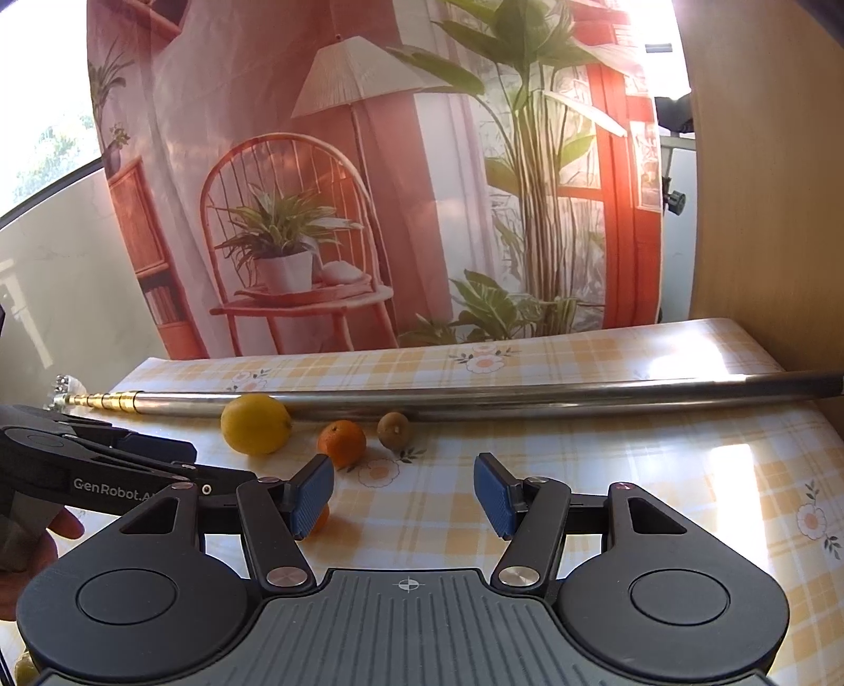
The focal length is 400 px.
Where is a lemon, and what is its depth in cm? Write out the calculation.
Position in the image: (256, 425)
Opposite edges: (256, 393), (256, 455)
Apparent size = 455 - 393 = 62 px
Physical size ~ 5.2 cm
Distance = focal length * physical size / apparent size = 400 * 5.2 / 62 = 33.5 cm
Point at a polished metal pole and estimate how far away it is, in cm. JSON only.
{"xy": [546, 401], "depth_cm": 28.9}
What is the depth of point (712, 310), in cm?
41.0
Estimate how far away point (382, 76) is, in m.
0.513
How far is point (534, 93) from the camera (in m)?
0.470
